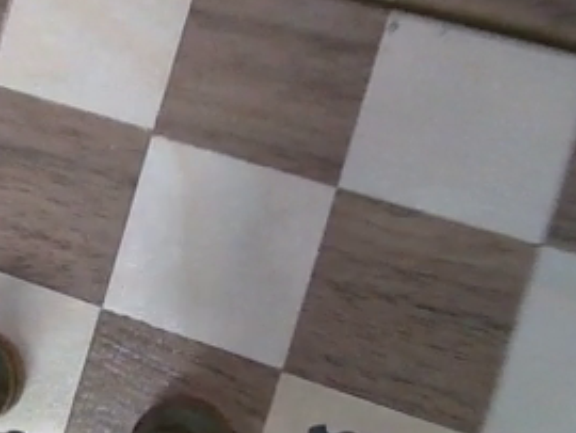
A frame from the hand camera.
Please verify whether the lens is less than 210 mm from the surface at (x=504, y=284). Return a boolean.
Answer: True
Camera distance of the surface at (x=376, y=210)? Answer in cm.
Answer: Roughly 13.1 cm
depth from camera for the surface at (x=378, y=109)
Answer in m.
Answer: Roughly 0.131 m
